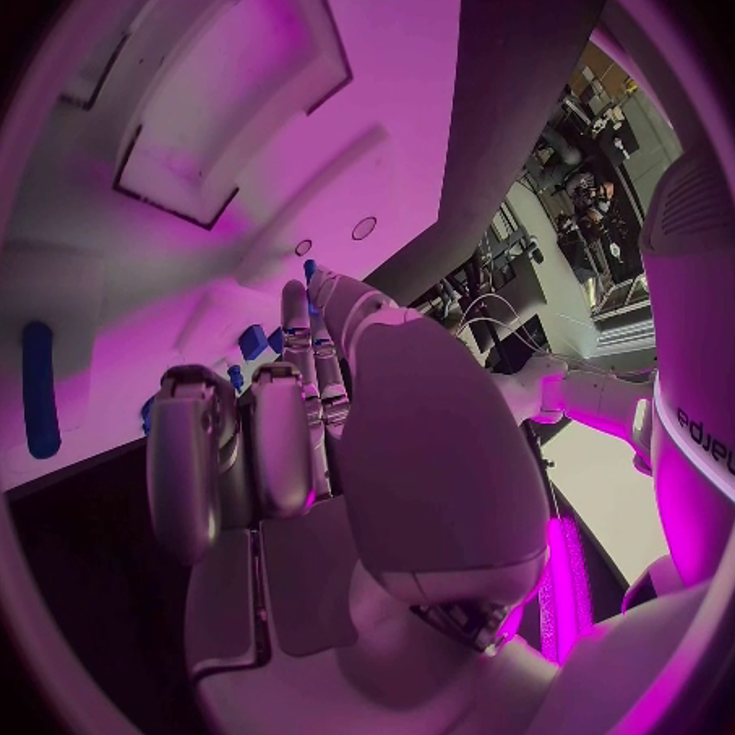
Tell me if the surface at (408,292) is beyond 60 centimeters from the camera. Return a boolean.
False
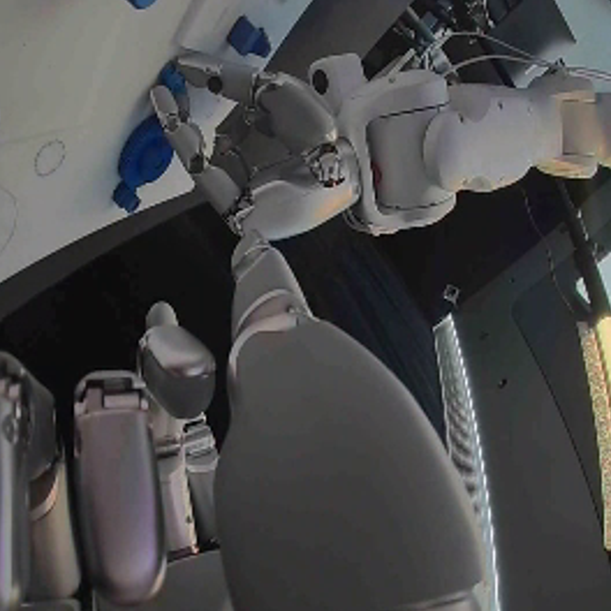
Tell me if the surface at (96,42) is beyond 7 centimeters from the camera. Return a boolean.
True
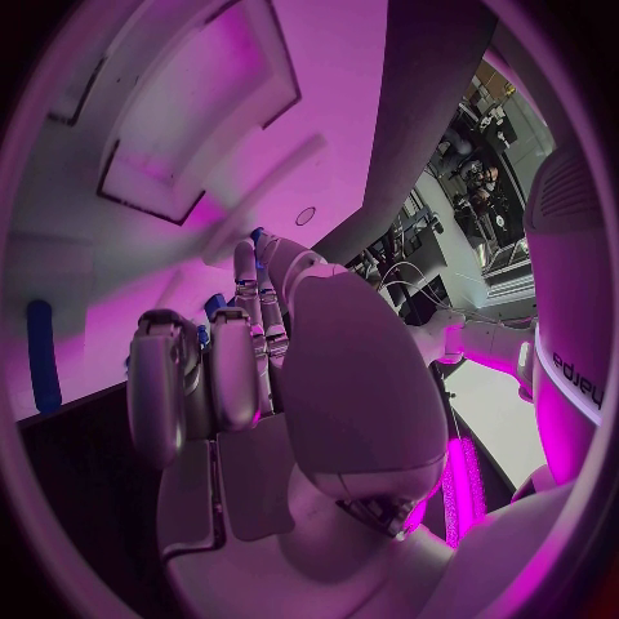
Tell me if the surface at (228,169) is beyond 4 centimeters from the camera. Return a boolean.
True
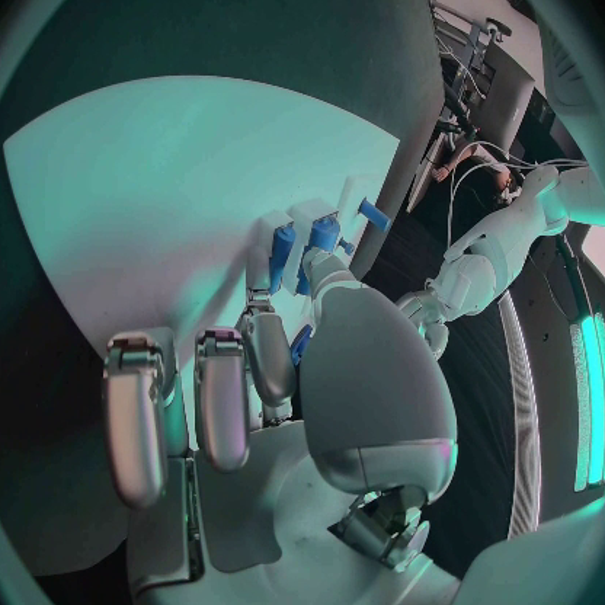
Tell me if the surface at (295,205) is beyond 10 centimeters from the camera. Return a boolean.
True
